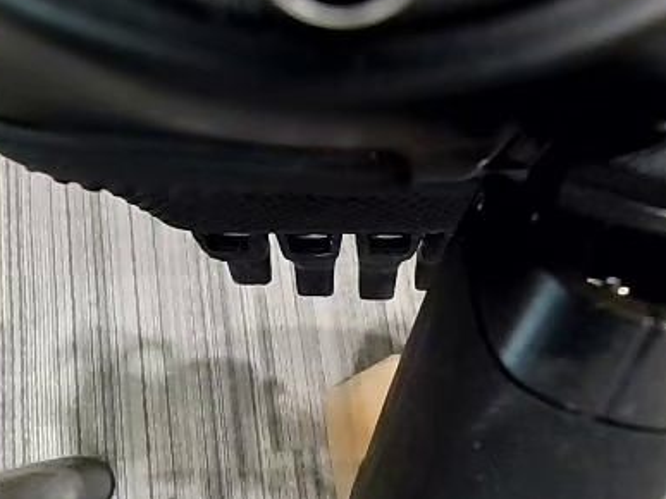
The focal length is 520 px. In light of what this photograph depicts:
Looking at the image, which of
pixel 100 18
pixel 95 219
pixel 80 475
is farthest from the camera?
pixel 95 219

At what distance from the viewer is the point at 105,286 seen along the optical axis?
58.2 centimetres

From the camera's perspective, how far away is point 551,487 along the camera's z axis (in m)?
0.06

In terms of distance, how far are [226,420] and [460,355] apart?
54.0cm

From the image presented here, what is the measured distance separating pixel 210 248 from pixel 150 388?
1.552ft

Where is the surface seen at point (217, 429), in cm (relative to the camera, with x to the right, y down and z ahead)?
(-12.4, 19.7, 55.3)

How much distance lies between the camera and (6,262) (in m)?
0.57

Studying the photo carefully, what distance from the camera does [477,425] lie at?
64 millimetres

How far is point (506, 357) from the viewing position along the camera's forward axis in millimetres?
61

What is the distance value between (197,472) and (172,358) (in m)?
0.12

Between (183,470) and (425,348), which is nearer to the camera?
(425,348)

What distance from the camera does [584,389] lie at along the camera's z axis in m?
0.06

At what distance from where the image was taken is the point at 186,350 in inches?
22.71

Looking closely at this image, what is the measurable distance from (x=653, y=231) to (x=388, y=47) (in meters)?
0.04

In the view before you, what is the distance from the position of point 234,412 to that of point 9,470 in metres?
0.22

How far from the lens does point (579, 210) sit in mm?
62

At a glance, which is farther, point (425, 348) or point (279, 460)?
point (279, 460)

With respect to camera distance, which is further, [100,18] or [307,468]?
[307,468]

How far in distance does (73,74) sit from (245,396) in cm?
55.5

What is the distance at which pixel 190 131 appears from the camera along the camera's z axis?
2.37 inches

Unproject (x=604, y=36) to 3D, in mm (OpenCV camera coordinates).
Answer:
(25, -19, 50)

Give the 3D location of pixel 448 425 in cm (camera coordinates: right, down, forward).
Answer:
(1.6, 2.4, 6.6)

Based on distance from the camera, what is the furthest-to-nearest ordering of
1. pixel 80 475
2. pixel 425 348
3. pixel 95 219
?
pixel 95 219 > pixel 80 475 > pixel 425 348
